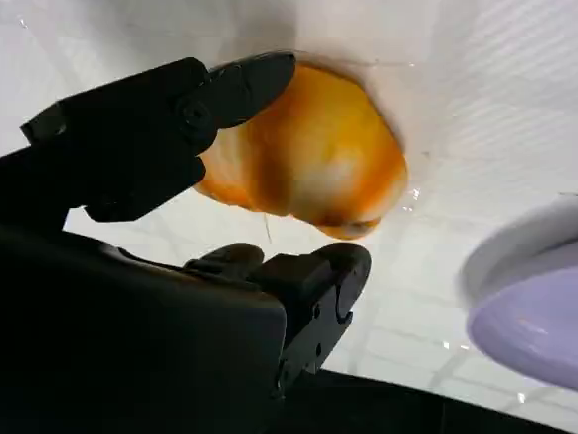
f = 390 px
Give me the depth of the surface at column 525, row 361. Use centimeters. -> 26.6 cm from the camera.
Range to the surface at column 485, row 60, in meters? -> Somewhere near 0.132 m.
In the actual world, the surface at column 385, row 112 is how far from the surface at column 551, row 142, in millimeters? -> Around 65 mm.
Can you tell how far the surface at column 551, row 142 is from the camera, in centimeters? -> 14.9 cm from the camera.
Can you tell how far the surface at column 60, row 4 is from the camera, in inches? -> Roughly 6.6 in.
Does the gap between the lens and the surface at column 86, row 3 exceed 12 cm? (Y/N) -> Y
